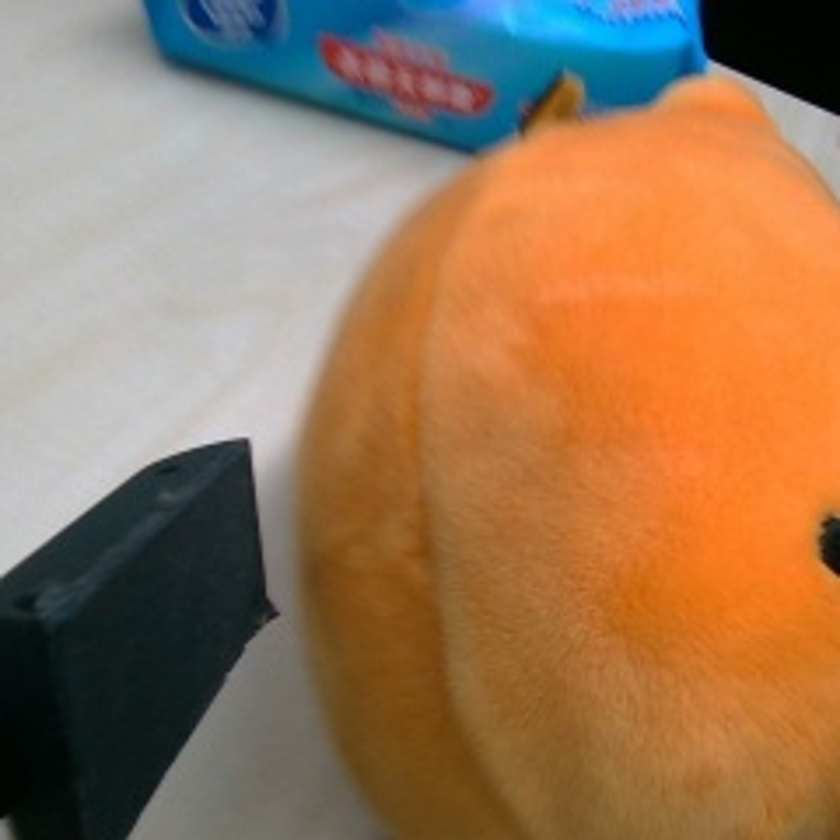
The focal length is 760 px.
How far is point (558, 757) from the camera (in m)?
0.079
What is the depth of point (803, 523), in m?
0.089
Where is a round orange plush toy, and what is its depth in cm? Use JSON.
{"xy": [652, 411], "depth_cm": 7.8}
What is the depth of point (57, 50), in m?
0.266
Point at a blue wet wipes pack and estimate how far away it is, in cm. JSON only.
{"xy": [435, 68], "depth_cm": 25.8}
